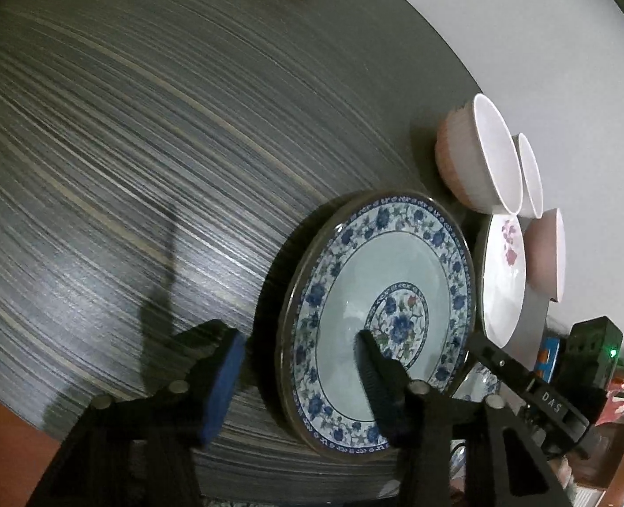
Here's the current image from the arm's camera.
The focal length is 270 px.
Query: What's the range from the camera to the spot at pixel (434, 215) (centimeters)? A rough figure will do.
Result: It's 19 cm away.
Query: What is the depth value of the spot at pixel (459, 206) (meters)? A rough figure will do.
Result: It's roughly 0.26 m from the lens.
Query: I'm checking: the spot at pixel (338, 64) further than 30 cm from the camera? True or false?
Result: False
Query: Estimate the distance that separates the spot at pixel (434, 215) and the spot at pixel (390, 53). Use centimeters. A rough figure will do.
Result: Straight line: 19 cm.
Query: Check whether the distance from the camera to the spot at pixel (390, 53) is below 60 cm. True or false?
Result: True
